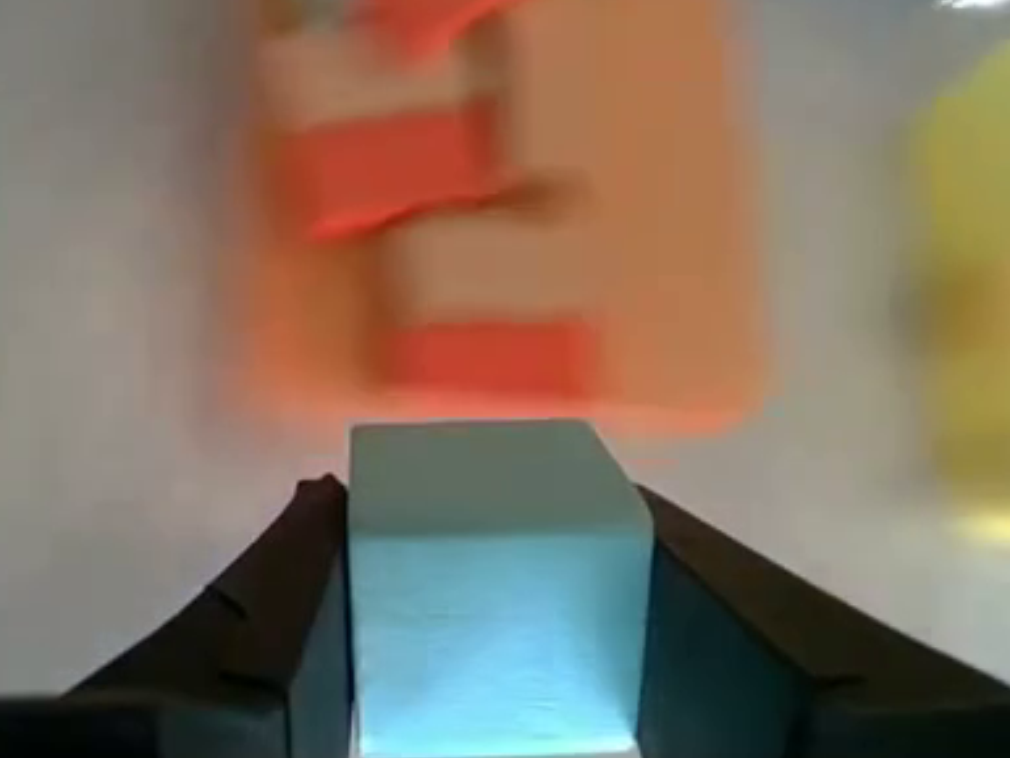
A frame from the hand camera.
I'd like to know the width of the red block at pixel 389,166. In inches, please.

~1.1 inches

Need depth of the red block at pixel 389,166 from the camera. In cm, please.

~23.6 centimetres

